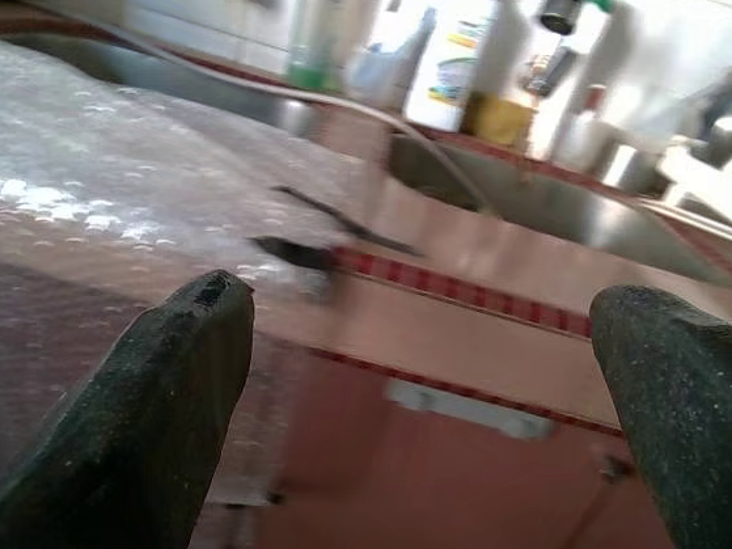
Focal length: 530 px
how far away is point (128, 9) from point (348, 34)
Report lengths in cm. About 35.0 centimetres.
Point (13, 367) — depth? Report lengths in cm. About 40.6 centimetres.
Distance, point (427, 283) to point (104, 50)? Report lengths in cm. About 67.7 centimetres.
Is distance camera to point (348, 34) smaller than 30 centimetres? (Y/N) N.
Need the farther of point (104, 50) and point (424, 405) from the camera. Point (104, 50).
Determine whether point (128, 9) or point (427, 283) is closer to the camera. Point (427, 283).
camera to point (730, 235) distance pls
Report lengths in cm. About 66.6 centimetres.
